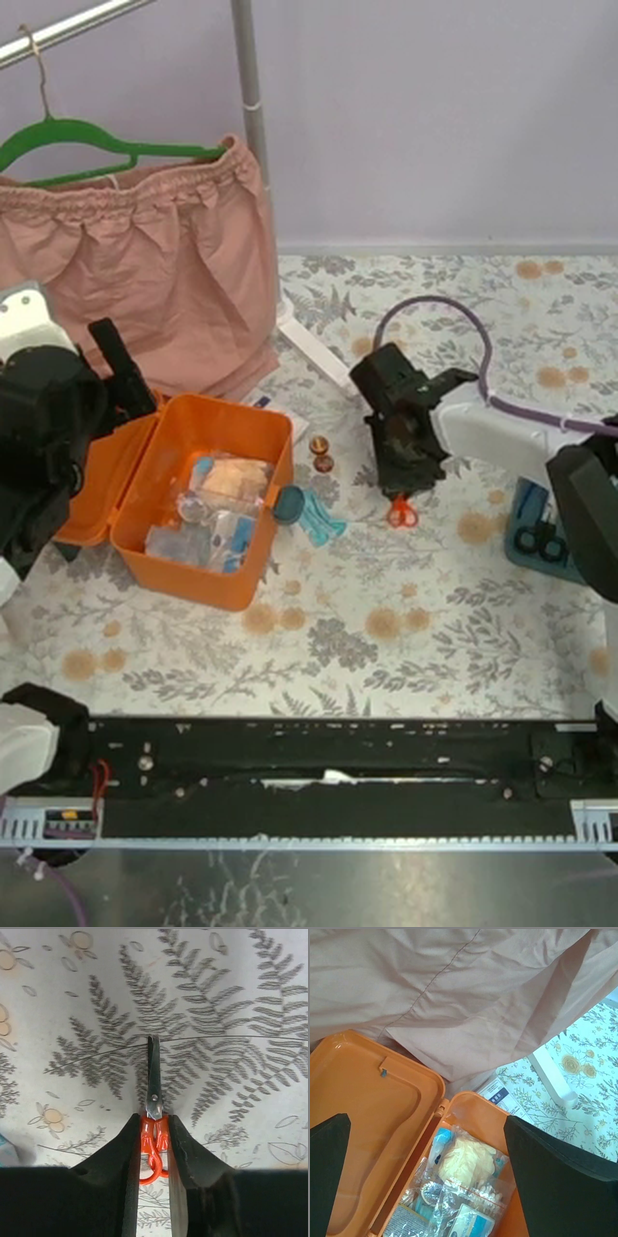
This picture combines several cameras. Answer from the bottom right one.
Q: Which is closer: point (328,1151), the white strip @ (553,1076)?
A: point (328,1151)
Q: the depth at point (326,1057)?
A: 12.3 inches
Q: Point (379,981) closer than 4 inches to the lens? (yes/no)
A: no
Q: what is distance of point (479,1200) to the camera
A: 14.2 inches
